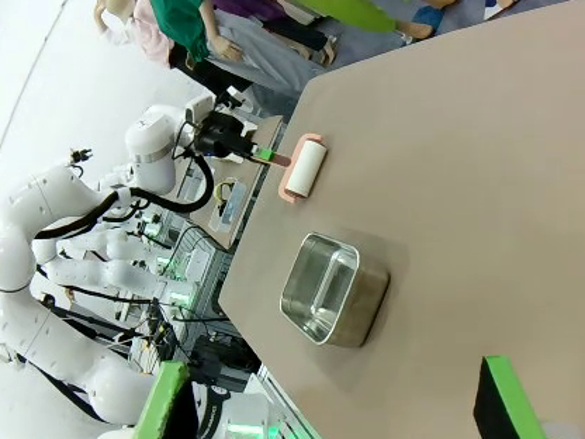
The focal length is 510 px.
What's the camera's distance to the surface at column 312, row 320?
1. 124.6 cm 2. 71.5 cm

2. 71.5 cm

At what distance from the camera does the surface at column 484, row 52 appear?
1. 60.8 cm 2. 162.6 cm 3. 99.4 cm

1. 60.8 cm

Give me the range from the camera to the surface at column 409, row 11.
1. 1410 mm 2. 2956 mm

2. 2956 mm

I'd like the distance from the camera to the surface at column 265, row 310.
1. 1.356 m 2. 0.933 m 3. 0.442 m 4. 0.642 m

2. 0.933 m

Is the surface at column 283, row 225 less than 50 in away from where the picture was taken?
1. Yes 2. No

1. Yes

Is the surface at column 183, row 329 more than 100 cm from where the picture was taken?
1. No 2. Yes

2. Yes

